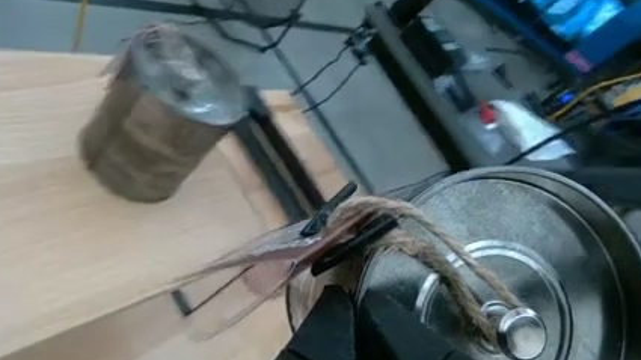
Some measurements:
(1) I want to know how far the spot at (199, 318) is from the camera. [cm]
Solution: I'd say 48.3 cm.
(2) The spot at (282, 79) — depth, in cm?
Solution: Close to 259.3 cm.
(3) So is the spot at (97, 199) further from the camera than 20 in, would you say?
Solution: no
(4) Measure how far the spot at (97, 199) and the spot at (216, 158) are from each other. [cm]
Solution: It's about 11.9 cm.
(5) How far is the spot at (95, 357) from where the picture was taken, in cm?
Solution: It's 39.3 cm away.
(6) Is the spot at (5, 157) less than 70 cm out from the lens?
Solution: yes
